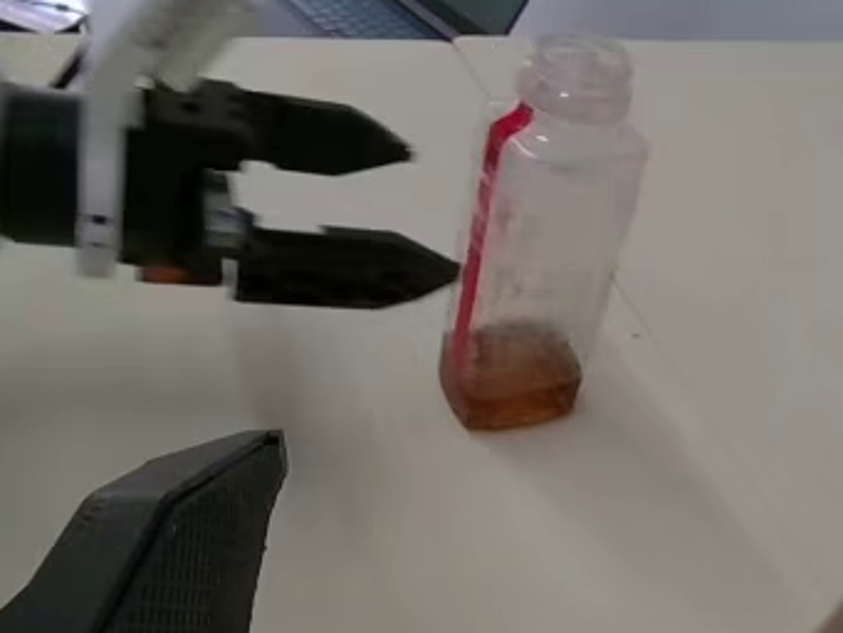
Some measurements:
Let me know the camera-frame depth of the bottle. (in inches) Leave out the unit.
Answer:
12.8
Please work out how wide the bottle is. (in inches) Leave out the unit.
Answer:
2.2
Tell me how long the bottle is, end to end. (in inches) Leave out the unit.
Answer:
6.1
